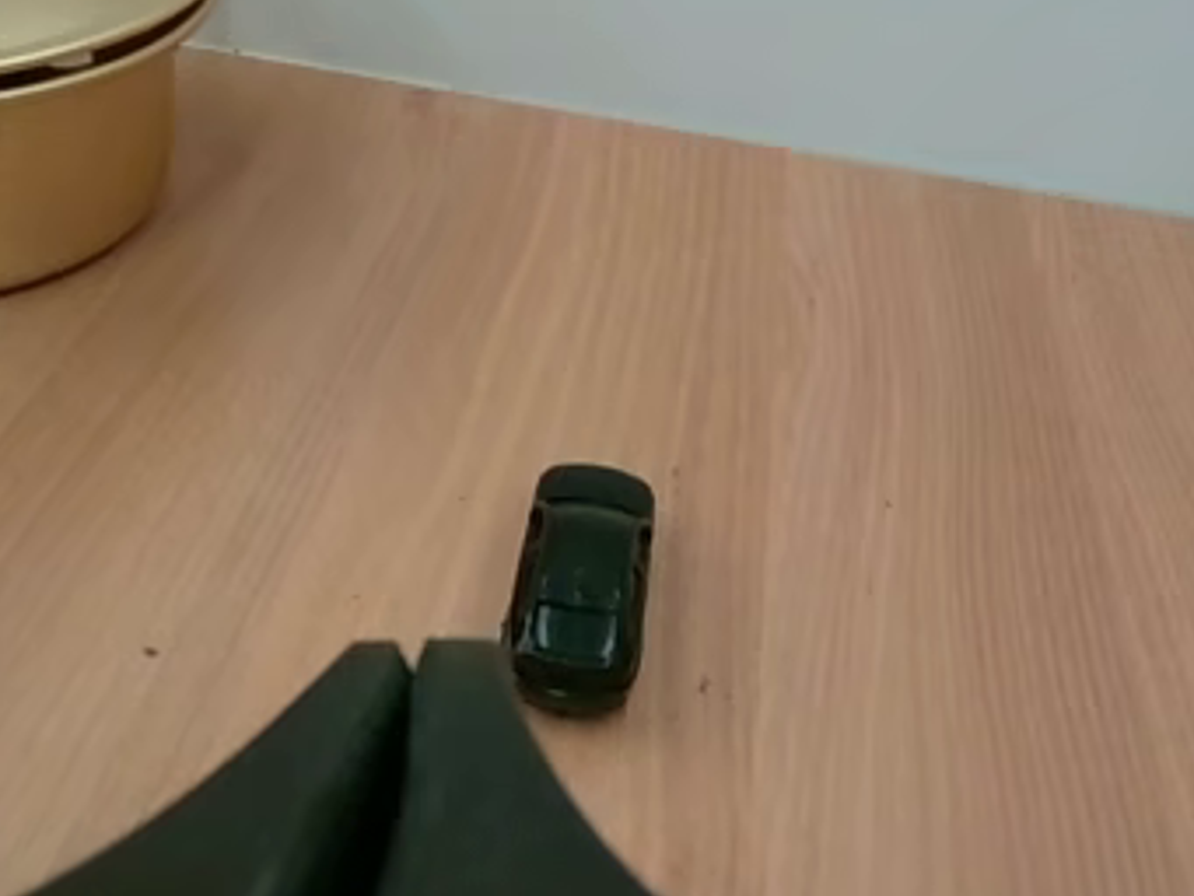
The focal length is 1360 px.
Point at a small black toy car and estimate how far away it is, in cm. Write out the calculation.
Position in the image: (586, 551)
Opposite edges: (516, 583), (645, 595)
Size in pixels = √((645 − 516)² + (595 − 583)²) = 130 px
Actual size ≈ 2.6 cm
Depth = focal length × actual size ÷ size in pixels = 1360 × 2.6 ÷ 130 = 27.2 cm
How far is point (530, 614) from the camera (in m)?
0.265
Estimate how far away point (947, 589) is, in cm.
31.1
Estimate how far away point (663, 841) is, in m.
0.249
